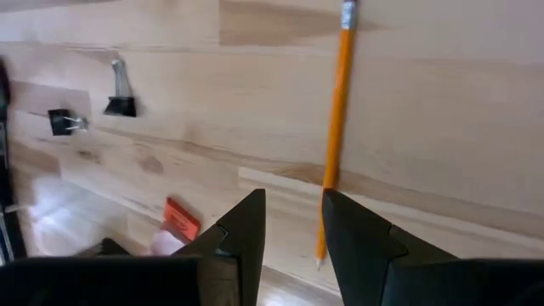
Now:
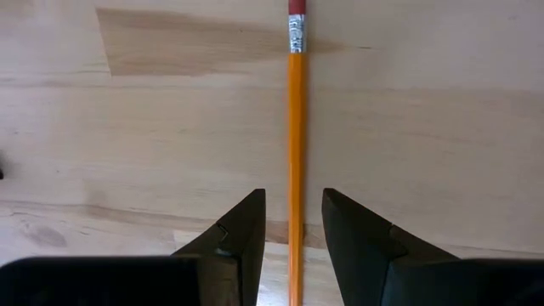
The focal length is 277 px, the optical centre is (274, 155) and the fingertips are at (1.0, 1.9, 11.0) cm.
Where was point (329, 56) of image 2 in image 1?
[373, 34]
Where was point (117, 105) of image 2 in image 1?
[219, 67]
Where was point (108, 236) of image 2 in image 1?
[193, 168]
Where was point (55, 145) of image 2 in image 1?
[172, 94]
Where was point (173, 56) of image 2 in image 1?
[264, 32]
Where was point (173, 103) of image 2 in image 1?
[258, 66]
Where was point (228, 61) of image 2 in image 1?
[300, 36]
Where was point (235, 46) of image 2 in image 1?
[306, 25]
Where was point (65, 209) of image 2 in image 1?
[168, 143]
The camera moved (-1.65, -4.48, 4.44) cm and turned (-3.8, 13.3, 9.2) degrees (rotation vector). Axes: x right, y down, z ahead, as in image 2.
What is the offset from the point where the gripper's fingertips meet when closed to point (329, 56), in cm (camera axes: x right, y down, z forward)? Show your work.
Match in image 1: (373, 34)
Lens distortion: small
Corrected for the turn = (373, 34) rotated by (3.8, -13.3, -9.2) degrees = (286, 8)
Parallax in y = 8 - 56 = -48 px
Pixels from centre = 8 - 155 = -147 px
Depth = (focal length * move down - pixels from centre * move ahead) / parallax = (277 * (-4.48) - (-147) * 4.44) / (-48) = (-1240.96 - (-652.68)) / (-48) = -588.28 / (-48) = 12.3 cm
Right of the camera = (x - centre x) * depth / focal length = (329 - 274) * 12.3 / 277 = 2.4 cm
Down from the camera = (y - centre y) * depth / focal length = (56 - 155) * 12.3 / 277 = -4.4 cm
Offset = (right, down, depth) - fingertips = (2.4, -4.4, 12.3) - (1.0, 1.9, 11.0) = (1.4, -6.3, 1.3) cm
Between the fingers? no
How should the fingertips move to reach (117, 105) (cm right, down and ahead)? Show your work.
Match in image 1: (219, 67)
Lens distortion: small
Corrected for the turn = (219, 67) rotated by (3.8, -13.3, -9.2) degrees = (128, 54)
Parallax in y = 54 - 105 = -51 px
Pixels from centre = 54 - 155 = -101 px
Depth = (focal length * move down - pixels from centre * move ahead) / parallax = (277 * (-4.48) - (-101) * 4.44) / (-51) = (-1240.96 - (-448.44)) / (-51) = -792.52 / (-51) = 15.5 cm
Right of the camera = (x - centre x) * depth / focal length = (117 - 274) * 15.5 / 277 = -8.8 cm
Down from the camera = (y - centre y) * depth / focal length = (105 - 155) * 15.5 / 277 = -2.8 cm
Offset = (right, down, depth) - fingertips = (-8.8, -2.8, 15.5) - (1.0, 1.9, 11.0) = (-9.8, -4.7, 4.5) cm
Between the fingers? no
